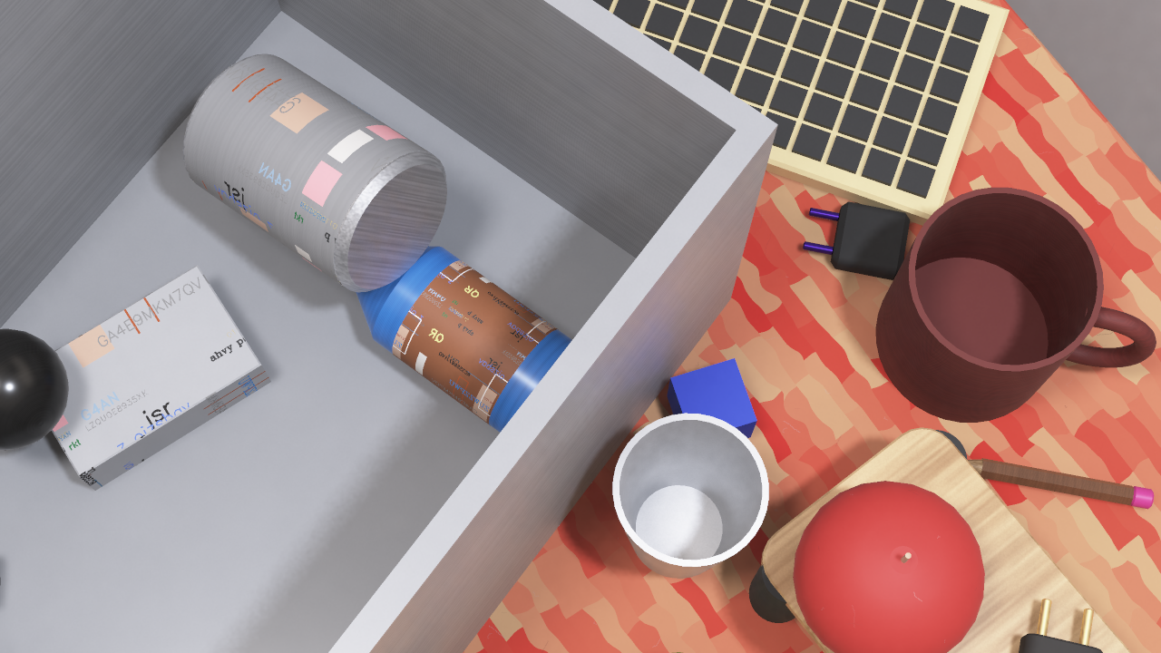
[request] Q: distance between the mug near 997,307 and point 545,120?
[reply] 10.1 inches
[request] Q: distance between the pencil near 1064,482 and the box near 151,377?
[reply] 17.7 inches
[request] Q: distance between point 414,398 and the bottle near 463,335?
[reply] 2.6 inches
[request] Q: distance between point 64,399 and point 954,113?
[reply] 18.5 inches
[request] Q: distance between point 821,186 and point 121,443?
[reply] 14.8 inches
